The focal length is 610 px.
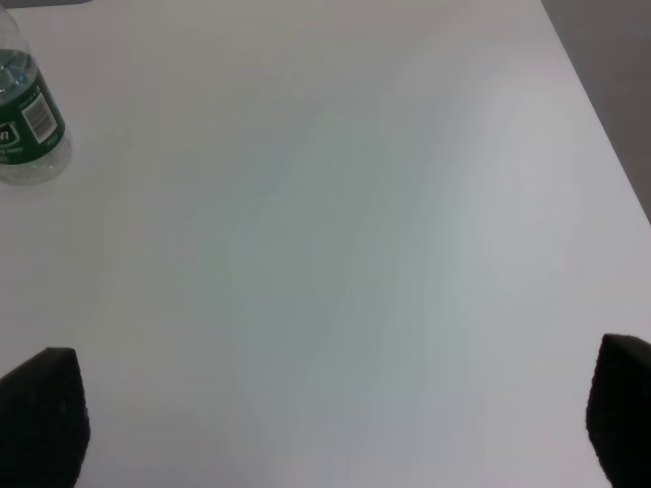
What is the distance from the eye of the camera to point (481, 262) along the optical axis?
41.3cm

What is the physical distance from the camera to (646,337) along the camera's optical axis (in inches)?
14.90

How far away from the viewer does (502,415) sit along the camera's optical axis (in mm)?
350

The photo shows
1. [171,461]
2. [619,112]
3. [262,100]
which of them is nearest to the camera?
[171,461]

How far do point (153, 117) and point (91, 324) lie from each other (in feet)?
0.62

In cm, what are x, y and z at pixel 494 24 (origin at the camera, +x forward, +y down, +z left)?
(57.2, -20.6, -15.9)

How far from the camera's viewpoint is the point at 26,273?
15.91 inches

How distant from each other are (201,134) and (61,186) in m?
0.11

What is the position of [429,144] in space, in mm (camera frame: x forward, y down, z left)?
(479, -81, -83)

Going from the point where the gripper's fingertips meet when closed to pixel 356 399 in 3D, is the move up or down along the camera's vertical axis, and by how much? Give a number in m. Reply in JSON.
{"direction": "down", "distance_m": 0.057}

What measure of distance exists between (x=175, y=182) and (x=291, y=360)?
0.555ft

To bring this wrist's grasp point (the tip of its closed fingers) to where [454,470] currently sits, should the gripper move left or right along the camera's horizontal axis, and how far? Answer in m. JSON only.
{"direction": "right", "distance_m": 0.066}

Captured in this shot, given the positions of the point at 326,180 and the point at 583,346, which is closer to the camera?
the point at 583,346

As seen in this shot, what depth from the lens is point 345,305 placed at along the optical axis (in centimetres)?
39.2

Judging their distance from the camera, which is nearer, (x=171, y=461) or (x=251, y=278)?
(x=171, y=461)

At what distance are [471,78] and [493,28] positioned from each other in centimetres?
7.6

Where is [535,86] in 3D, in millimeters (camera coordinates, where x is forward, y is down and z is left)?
(521, -136, -179)

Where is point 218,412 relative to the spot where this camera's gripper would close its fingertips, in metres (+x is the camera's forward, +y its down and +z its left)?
(0.229, 0.062, 0.064)

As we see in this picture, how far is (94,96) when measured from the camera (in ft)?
1.67

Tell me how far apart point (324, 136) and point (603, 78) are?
0.57 metres

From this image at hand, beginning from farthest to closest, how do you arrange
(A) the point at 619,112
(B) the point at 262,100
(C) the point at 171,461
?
(A) the point at 619,112 → (B) the point at 262,100 → (C) the point at 171,461

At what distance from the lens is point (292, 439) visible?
33.9 centimetres

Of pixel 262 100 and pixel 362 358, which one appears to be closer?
pixel 362 358

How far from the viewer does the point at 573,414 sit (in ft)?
1.15

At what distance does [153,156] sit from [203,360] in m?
0.18

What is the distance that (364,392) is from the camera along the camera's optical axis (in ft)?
1.17

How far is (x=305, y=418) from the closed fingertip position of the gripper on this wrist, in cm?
23.7
